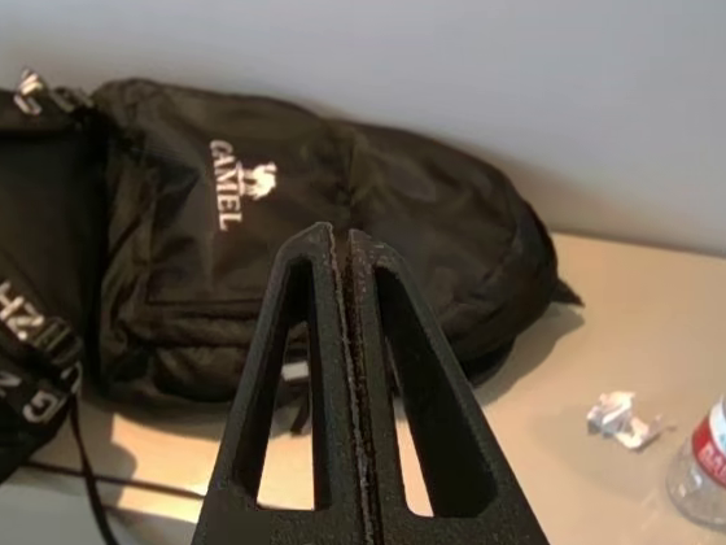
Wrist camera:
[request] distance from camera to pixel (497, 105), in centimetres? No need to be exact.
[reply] It's about 74 cm away.
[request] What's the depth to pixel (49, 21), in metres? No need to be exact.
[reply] That's 0.73 m.
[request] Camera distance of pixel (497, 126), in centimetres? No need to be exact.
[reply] 76 cm, roughly.
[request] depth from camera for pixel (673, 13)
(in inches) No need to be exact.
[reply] Approximately 26 in.
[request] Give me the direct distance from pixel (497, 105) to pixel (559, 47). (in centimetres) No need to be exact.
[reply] Around 7 cm.
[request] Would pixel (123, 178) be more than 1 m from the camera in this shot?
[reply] no
